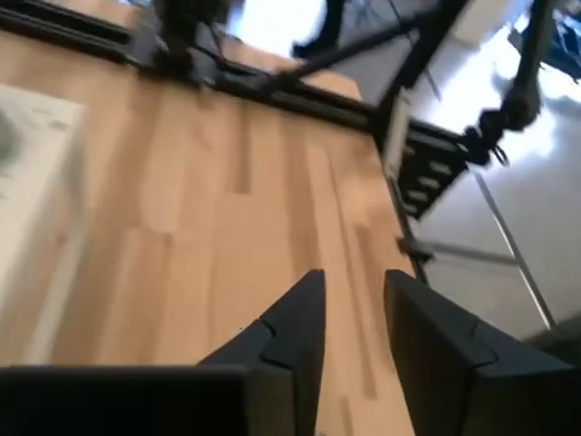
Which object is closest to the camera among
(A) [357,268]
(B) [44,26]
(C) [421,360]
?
(C) [421,360]

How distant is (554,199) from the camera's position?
287.8cm

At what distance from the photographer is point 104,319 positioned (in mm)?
373

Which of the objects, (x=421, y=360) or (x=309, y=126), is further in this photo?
(x=309, y=126)

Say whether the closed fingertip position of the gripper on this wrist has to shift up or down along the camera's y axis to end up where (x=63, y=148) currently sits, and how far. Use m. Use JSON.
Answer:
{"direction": "up", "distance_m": 0.068}

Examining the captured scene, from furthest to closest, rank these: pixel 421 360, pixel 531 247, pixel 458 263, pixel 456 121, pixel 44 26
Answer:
pixel 456 121, pixel 531 247, pixel 458 263, pixel 44 26, pixel 421 360

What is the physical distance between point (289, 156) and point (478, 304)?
1.659m

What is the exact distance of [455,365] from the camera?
0.199 feet

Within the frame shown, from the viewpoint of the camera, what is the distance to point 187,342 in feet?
1.261

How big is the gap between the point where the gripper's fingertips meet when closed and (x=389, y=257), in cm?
46.2

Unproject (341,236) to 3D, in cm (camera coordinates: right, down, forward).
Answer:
(7.3, 2.6, 54.8)

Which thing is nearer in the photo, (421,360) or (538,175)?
(421,360)

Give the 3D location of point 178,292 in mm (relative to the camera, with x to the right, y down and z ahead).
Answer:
(-115, 77, 414)

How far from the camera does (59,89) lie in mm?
541

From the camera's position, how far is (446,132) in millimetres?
832

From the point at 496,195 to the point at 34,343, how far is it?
2.833 m

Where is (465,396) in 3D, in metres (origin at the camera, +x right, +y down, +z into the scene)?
(0.027, 0.028, 0.058)

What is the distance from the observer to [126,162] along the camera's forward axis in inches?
19.76

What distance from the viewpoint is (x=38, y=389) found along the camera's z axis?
0.037m

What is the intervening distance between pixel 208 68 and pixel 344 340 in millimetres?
472

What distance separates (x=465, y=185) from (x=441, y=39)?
218.5cm

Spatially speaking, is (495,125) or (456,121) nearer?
(495,125)

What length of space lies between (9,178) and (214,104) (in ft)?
1.386

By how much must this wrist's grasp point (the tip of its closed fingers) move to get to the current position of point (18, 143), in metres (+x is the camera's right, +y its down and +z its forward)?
(-0.195, -0.069, 0.160)

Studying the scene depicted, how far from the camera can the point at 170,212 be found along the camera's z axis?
475 mm

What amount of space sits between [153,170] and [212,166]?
7.8cm

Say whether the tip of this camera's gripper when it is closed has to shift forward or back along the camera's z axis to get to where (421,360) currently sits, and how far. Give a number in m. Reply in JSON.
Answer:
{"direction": "back", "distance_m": 0.033}
